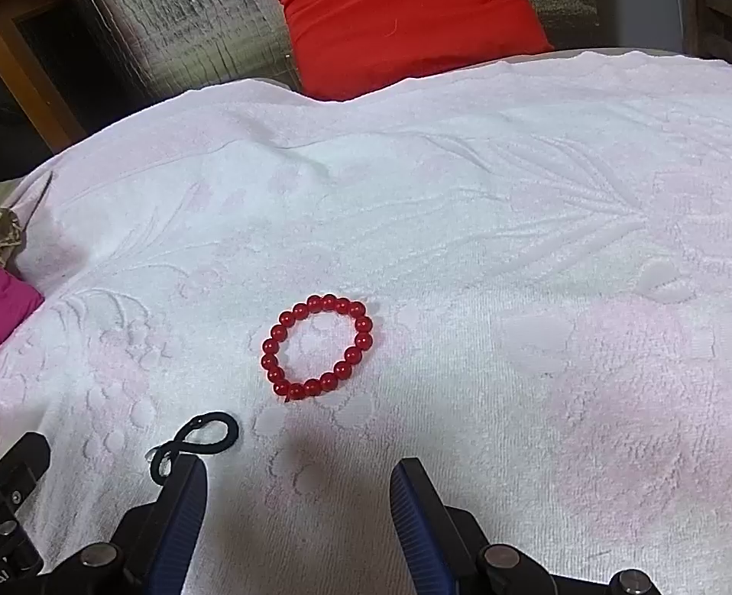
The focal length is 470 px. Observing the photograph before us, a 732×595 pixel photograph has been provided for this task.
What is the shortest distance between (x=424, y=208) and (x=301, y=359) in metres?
0.143

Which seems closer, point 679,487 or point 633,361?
point 679,487

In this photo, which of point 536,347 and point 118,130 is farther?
point 118,130

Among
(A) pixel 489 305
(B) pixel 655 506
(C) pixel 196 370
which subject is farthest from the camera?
(C) pixel 196 370

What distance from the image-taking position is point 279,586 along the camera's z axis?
171mm

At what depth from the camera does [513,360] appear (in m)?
0.215

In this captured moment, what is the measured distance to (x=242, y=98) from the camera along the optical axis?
1.814ft

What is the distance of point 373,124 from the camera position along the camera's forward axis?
467 millimetres

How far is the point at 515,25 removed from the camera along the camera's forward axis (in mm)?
607

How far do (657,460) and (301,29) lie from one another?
0.746m

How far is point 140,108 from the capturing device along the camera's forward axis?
0.924 m

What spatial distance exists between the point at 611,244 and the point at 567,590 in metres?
0.223

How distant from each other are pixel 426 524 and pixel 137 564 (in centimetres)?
5.9

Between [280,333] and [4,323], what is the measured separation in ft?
1.354

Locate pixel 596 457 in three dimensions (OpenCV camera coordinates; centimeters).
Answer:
(9.8, 6.3, 17.1)

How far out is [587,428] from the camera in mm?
181

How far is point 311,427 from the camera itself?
22.6cm

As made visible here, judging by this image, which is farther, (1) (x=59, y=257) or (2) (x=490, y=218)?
(1) (x=59, y=257)

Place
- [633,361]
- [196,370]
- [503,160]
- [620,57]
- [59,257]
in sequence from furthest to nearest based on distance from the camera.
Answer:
[59,257]
[620,57]
[503,160]
[196,370]
[633,361]

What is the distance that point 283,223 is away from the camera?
37.6 cm

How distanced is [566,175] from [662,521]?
0.240 m

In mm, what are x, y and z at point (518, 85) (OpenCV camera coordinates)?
(168, -225, 448)

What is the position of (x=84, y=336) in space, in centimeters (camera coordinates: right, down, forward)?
(-23.6, 3.0, 34.5)
